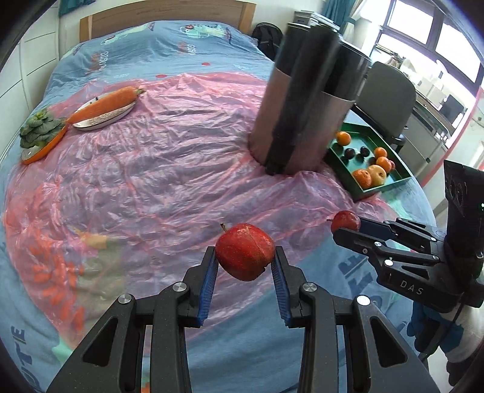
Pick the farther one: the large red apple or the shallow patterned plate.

The shallow patterned plate.

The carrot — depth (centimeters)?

29.4 cm.

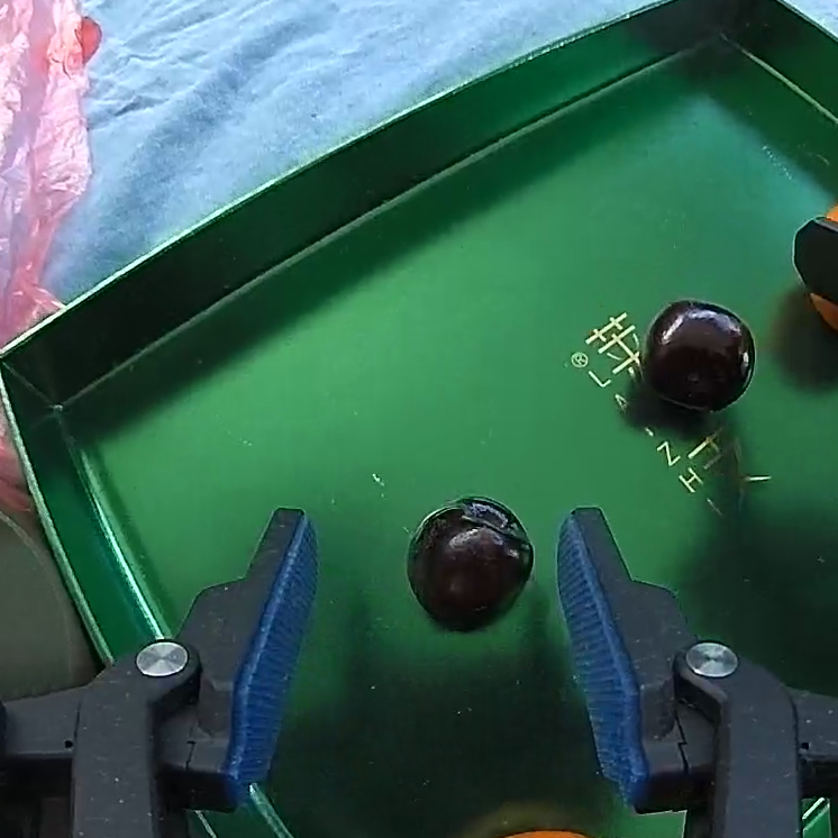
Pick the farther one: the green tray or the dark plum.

The green tray.

